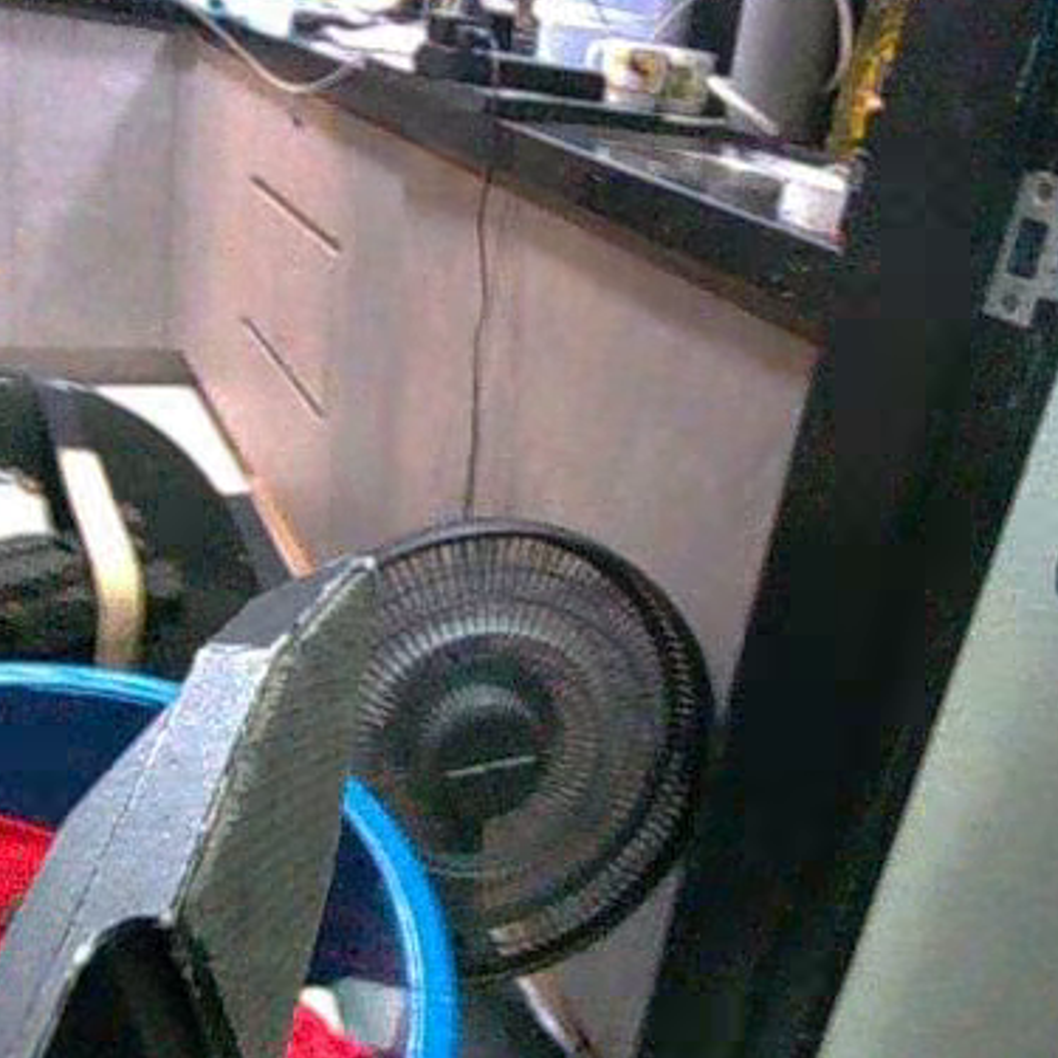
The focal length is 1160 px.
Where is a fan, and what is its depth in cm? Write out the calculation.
Position in the image: (537, 681)
Edges: (436, 532), (631, 908)
Span in the image = √((631 - 436)² + (908 - 532)²) = 424 px
Real span ≈ 28.9 cm
Depth = focal length × real span / span in the image = 1160 × 28.9 / 424 = 79.1 cm
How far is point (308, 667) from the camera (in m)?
0.09
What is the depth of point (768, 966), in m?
0.68
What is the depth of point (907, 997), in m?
0.68
